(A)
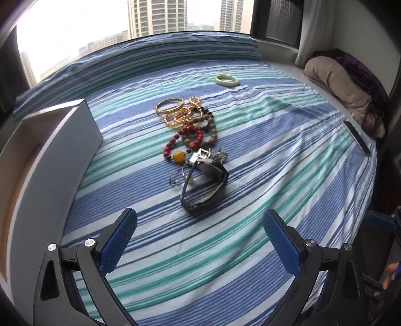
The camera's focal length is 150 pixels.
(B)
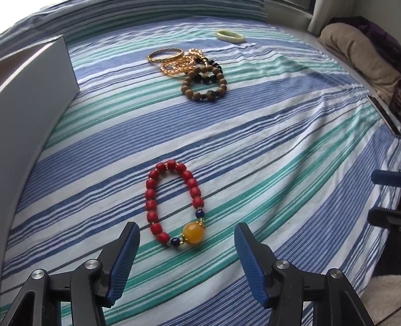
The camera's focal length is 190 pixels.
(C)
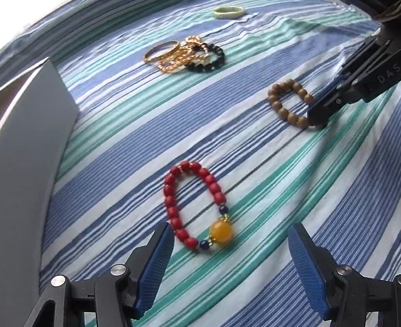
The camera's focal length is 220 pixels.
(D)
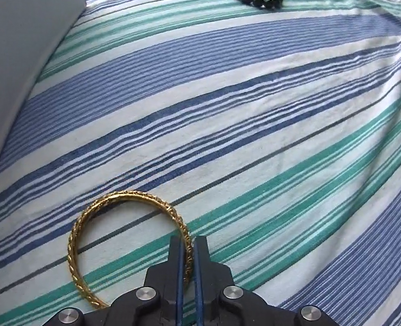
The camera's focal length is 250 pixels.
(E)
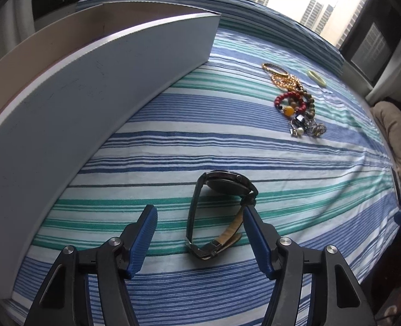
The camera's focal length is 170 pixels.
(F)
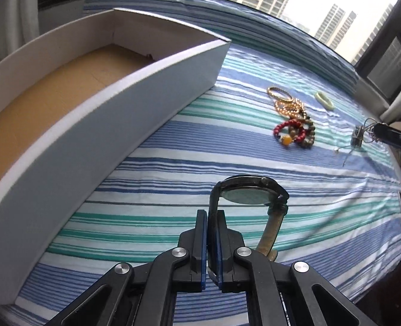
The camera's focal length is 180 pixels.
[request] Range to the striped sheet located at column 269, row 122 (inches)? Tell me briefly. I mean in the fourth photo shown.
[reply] Maybe 6.5 inches.
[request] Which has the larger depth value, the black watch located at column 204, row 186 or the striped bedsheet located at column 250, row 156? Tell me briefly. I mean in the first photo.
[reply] The striped bedsheet, by depth.
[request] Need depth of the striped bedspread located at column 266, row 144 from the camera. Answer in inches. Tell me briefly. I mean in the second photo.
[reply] The depth is 8.6 inches.
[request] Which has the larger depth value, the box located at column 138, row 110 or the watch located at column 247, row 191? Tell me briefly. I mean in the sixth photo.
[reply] Probably the box.
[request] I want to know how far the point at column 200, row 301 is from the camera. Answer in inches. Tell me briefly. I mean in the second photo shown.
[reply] It's roughly 4.7 inches from the lens.
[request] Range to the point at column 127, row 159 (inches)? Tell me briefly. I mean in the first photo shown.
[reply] It's 9.6 inches away.
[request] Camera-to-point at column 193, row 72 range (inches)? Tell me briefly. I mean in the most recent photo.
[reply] Looks like 9.1 inches.
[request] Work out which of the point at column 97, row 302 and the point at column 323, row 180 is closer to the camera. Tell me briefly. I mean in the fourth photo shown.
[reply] The point at column 97, row 302 is nearer.
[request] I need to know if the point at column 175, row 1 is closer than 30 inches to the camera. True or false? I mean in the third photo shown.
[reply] true
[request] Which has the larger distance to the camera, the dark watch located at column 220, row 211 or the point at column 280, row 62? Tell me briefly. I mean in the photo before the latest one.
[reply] The point at column 280, row 62 is more distant.
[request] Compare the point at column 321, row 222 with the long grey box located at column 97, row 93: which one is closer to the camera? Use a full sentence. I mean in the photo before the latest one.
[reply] That would be the long grey box located at column 97, row 93.
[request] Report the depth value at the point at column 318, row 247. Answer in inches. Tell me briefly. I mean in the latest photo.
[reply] Somewhere near 8.1 inches.
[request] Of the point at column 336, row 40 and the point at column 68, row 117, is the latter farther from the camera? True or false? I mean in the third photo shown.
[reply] false
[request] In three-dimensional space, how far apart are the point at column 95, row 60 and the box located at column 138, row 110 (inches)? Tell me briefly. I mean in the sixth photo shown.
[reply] Looks like 10.5 inches.
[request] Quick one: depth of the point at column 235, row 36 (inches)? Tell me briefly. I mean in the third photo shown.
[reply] Close to 13.6 inches.
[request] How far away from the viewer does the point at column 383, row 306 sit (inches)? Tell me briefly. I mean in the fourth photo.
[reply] 4.5 inches or so.
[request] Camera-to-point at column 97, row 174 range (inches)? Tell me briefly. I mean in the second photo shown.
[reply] The depth is 6.7 inches.
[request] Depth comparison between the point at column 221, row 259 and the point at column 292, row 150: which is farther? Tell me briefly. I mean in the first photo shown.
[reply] The point at column 292, row 150 is further away.
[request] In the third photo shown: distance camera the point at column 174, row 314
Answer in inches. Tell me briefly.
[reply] About 5.2 inches from the camera.
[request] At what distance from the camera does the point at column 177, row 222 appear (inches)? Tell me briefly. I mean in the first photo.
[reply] About 7.4 inches from the camera.
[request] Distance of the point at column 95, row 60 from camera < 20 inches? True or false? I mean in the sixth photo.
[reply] true
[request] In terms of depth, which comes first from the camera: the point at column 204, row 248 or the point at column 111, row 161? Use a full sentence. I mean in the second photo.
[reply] It looks like the point at column 204, row 248 is nearer.
